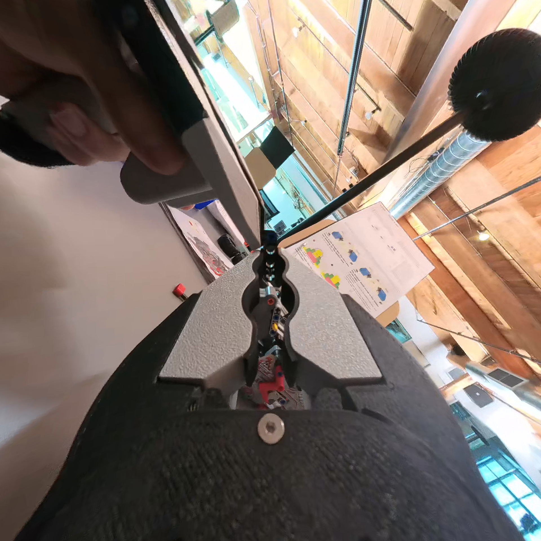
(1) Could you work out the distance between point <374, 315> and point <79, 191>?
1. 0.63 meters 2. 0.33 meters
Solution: 1
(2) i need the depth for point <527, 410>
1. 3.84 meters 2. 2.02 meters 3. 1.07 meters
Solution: 1
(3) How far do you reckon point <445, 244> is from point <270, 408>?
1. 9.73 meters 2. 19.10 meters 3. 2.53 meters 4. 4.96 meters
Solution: 4
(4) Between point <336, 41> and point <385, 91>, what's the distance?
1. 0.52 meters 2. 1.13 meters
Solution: 2
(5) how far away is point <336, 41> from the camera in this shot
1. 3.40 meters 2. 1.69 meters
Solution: 1
